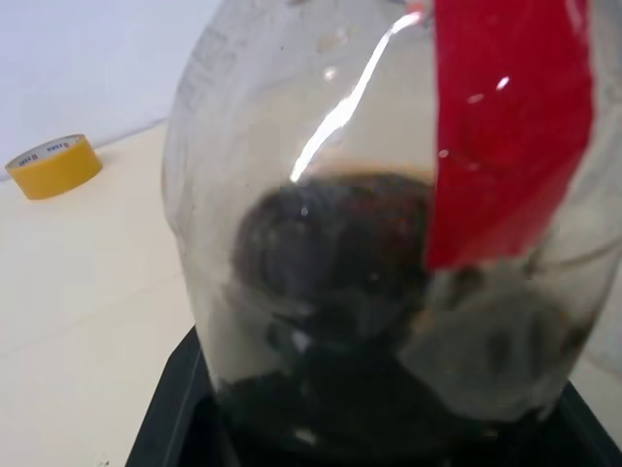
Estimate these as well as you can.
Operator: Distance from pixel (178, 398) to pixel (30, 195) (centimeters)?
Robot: 50.9
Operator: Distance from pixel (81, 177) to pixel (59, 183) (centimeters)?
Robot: 2.4
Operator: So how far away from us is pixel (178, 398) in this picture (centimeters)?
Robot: 6.4
